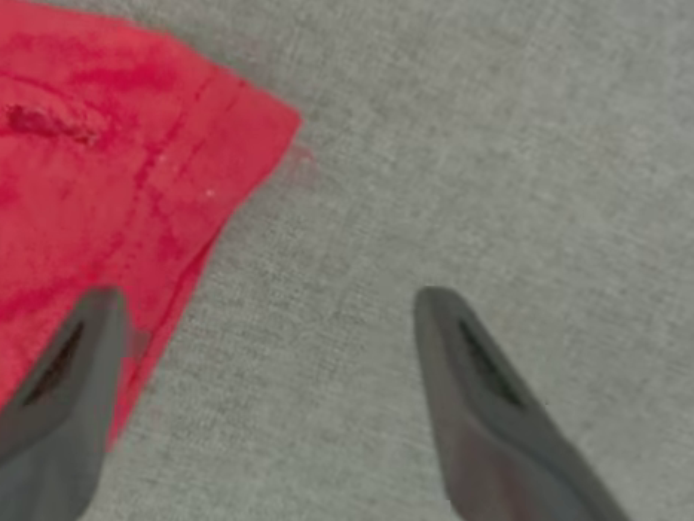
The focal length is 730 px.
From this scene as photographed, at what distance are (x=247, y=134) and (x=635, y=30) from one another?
86mm

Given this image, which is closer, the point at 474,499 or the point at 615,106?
the point at 474,499

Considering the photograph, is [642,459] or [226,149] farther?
[642,459]

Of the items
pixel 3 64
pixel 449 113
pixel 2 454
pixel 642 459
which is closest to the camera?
pixel 2 454

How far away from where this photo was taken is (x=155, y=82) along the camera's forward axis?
130mm

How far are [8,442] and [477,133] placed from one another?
0.369 ft

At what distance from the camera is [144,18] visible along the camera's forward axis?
0.13 metres

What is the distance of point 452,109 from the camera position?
0.15 meters

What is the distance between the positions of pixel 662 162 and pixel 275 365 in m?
0.10

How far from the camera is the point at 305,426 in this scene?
16.0cm

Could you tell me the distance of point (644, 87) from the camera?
0.535 feet

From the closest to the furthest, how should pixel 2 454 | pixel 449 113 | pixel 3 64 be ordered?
pixel 2 454
pixel 3 64
pixel 449 113

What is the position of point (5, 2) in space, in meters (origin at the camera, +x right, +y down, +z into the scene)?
(-0.060, -0.046, 0.121)

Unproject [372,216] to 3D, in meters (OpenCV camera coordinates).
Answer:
(0.005, -0.009, 0.153)

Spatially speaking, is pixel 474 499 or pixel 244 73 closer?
pixel 474 499

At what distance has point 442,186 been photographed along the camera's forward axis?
156 millimetres

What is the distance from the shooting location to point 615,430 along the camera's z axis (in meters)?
0.18

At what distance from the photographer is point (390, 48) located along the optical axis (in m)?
0.15

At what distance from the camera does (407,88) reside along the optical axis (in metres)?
0.15

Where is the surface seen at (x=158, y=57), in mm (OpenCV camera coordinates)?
(-34, -37, 128)

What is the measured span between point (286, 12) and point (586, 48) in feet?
0.21

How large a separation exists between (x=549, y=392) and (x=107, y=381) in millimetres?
114

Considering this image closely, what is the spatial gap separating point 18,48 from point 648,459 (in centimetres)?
16.9
